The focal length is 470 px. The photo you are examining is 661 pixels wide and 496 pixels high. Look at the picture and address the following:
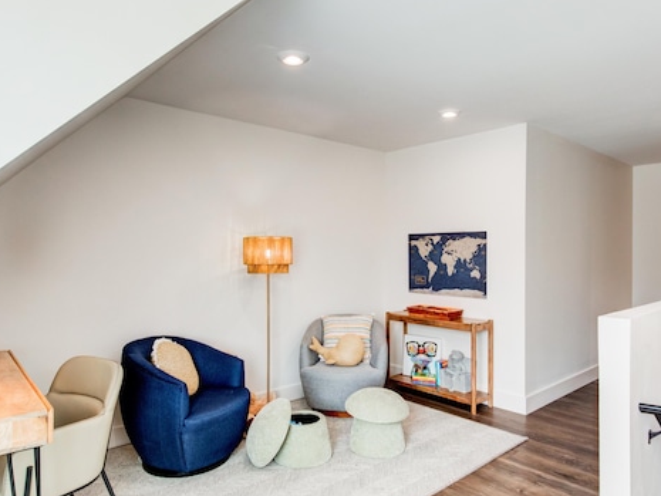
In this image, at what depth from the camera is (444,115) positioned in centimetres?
395

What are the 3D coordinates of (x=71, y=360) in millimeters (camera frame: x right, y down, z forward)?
(-1450, 634, 2668)

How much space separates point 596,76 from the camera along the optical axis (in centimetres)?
304

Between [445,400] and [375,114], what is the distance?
2754 mm

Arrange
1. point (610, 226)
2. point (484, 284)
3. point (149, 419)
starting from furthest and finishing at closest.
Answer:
point (610, 226), point (484, 284), point (149, 419)

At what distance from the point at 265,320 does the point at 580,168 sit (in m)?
3.68

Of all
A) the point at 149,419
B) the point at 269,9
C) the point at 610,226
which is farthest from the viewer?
the point at 610,226

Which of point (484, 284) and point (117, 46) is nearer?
point (117, 46)

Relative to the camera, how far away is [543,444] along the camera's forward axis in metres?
3.45

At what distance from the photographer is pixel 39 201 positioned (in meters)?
3.19

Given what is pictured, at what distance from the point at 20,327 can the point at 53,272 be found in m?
0.40

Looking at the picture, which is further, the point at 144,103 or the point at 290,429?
the point at 144,103

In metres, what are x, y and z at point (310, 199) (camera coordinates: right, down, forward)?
(-0.19, -0.48, 4.75)

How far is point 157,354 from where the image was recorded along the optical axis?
3.24m

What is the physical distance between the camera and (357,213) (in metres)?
5.19

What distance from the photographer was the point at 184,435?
113 inches

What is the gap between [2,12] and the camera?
140 centimetres

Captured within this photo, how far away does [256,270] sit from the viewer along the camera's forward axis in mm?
3926

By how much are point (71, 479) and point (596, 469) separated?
309cm

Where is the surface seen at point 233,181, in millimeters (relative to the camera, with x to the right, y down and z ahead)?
(-843, -581, 4186)

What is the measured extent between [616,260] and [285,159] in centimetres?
427

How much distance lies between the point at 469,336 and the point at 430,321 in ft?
1.42
